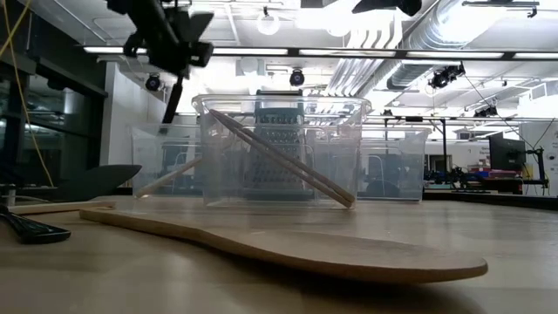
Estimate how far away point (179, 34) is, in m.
0.55
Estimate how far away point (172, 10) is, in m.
0.56
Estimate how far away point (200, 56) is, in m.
0.53
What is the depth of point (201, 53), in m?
0.53
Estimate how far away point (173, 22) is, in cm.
53.2
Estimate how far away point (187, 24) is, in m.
0.58
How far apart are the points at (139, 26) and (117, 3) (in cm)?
5.5
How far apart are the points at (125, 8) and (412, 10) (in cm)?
46.6
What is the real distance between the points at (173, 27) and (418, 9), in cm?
44.2
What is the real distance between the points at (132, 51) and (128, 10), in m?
0.12
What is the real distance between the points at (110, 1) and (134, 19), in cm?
4.2
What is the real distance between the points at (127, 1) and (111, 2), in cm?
2.6
